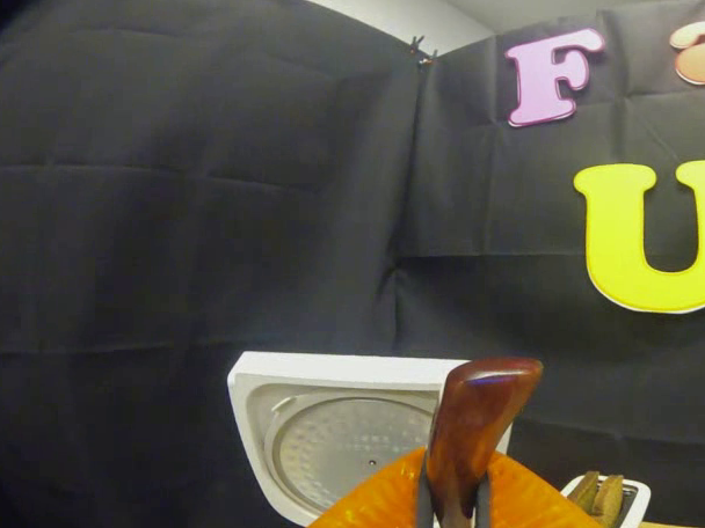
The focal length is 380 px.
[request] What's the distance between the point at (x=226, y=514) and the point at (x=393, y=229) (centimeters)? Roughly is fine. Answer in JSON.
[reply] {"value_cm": 109}
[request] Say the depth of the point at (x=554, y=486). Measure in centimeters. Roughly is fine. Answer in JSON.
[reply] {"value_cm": 54}
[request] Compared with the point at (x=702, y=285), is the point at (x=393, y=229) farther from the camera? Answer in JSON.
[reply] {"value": true}
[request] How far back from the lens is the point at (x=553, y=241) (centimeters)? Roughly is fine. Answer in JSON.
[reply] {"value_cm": 66}
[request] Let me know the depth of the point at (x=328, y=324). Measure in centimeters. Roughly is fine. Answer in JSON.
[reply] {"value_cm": 100}
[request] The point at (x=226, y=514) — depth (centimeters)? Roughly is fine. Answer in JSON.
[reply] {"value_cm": 83}
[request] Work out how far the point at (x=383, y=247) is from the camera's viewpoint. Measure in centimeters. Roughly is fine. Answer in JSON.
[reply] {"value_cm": 103}
